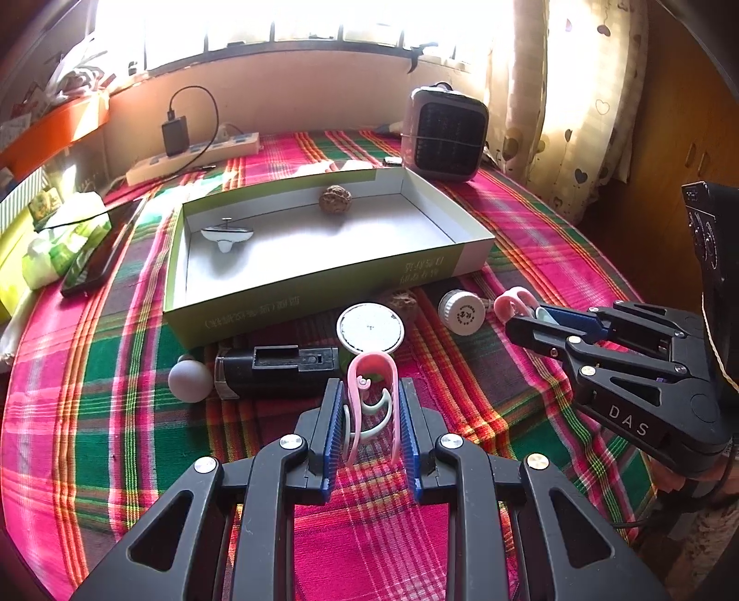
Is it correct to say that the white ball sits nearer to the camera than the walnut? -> yes
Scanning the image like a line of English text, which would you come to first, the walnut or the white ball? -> the white ball
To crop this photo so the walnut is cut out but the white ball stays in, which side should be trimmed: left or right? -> right
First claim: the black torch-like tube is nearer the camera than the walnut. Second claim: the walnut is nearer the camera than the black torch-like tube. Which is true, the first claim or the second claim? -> the first claim
